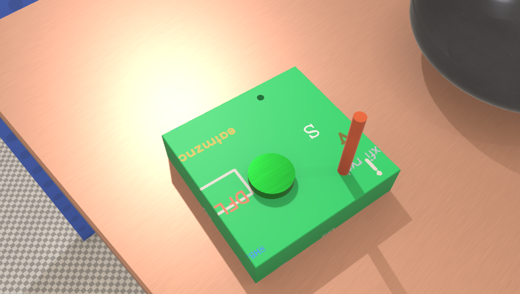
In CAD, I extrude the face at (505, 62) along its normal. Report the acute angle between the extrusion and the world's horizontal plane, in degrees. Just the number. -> 90
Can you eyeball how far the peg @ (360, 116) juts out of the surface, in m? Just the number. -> 0.057
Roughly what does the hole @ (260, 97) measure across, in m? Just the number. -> 0.005
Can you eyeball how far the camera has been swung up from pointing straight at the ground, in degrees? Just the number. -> 34
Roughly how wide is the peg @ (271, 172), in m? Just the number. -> 0.030
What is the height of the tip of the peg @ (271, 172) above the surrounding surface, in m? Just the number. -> 0.007
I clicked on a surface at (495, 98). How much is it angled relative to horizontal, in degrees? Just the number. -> 77
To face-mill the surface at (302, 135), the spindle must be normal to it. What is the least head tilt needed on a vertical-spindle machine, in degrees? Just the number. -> 0
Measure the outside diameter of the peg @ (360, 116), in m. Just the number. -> 0.008
